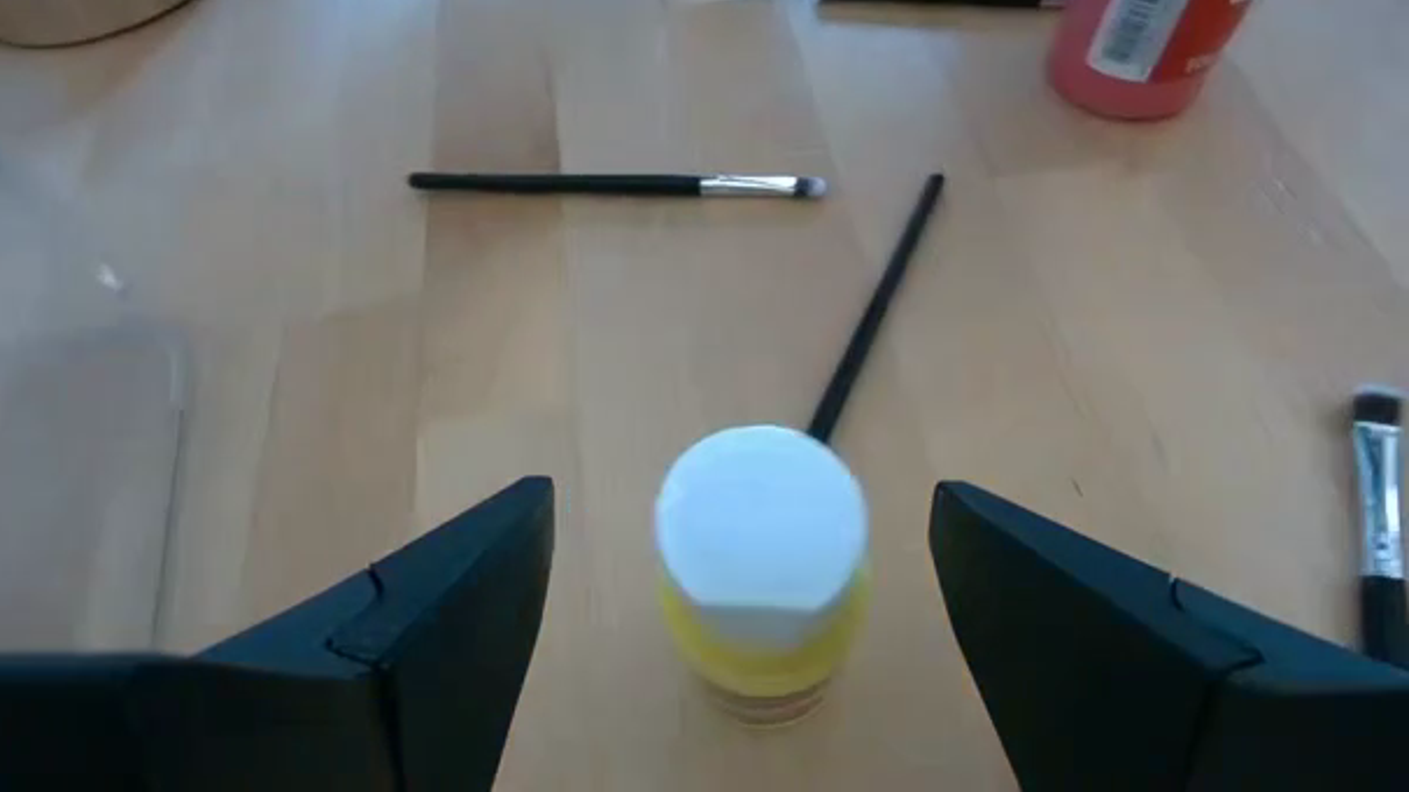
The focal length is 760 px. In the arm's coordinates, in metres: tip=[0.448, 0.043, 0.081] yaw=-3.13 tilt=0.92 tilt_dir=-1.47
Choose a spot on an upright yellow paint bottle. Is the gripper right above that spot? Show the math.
Upright yellow paint bottle: at (760, 564)
Spot straight below the gripper: (740, 511)
Gap right in the picture ≈ 0.002 m
Gap up in the picture ≈ -0.012 m
Picture right, in the arm's axes = (cos(yaw), sin(yaw)) = (cos(-3.13), sin(-3.13)) = (-1.000, -0.012)
Picture up, in the arm's axes = (-sin(yaw), cos(yaw)) = (0.012, -1.000)
Move = gap right * picture right + gap up * picture up = 0.002 * (-1.000, -0.012) + (-0.012) * (0.012, -1.000) = (-0.002, 0.012) m
Goal = tip + move = (0.448, 0.043) + (-0.002, 0.012) = (0.446, 0.055) m
Length of the move = sqrt((-0.002)^2 + 0.012^2) = 0.012 m
Lined up (within 0.02 m)? 0.012 < 0.02, so yes
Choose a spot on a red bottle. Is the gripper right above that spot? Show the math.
Red bottle: at (1151, 22)
Spot straight below the gripper: (740, 511)
Gap right in the picture ≈ 0.126 m
Gap up in the picture ≈ 0.163 m
Picture right, in the arm's axes = (cos(yaw), sin(yaw)) = (cos(-3.13), sin(-3.13)) = (-1.000, -0.012)
Picture up, in the arm's axes = (-sin(yaw), cos(yaw)) = (0.012, -1.000)
Move = gap right * picture right + gap up * picture up = 0.126 * (-1.000, -0.012) + 0.163 * (0.012, -1.000) = (-0.124, -0.165) m
Goal = tip + move = (0.448, 0.043) + (-0.124, -0.165) = (0.324, -0.122) m
Length of the move = sqrt((-0.124)^2 + (-0.165)^2) = 0.206 m
Lined up (within 0.02 m)? 0.206 >= 0.02, so no
